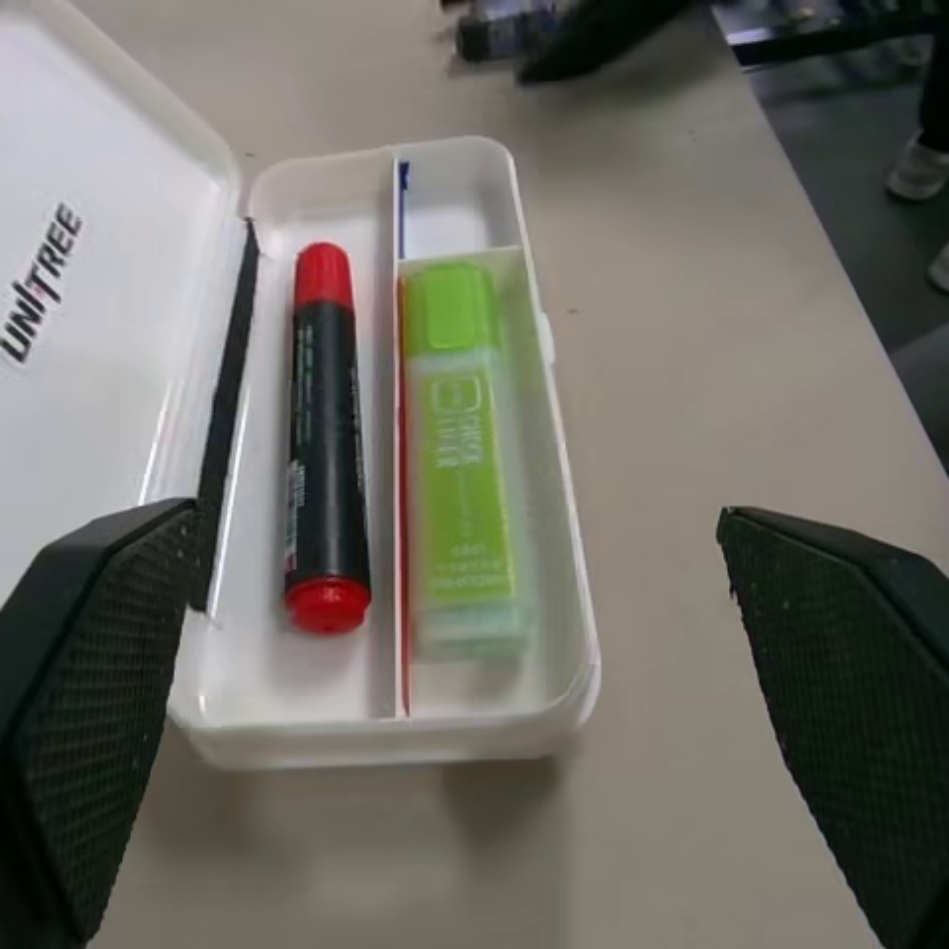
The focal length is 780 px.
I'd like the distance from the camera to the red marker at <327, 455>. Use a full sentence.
The camera is separated from the red marker at <327, 455> by 18.2 centimeters.
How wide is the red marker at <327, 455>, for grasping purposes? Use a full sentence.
To grasp the red marker at <327, 455>, the gripper must open about 1.7 centimeters.
